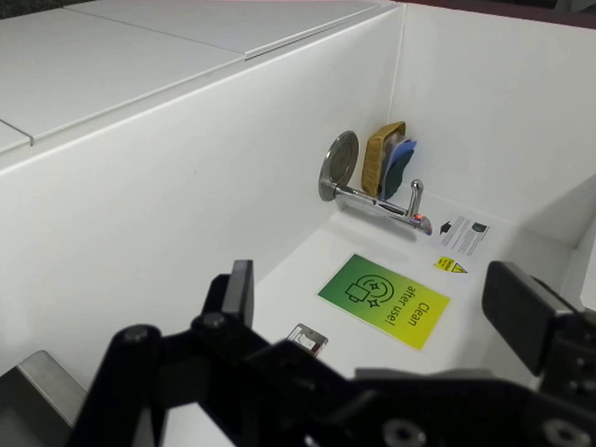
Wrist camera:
**Question:** How long does the green-yellow sign measure from end to end?
[1] 15 cm [2] 108 cm [3] 55 cm [4] 29 cm
**Answer:** 4

**Question:** From where this photo was taken, how far away is the green-yellow sign?
[1] 114 cm [2] 53 cm
**Answer:** 1

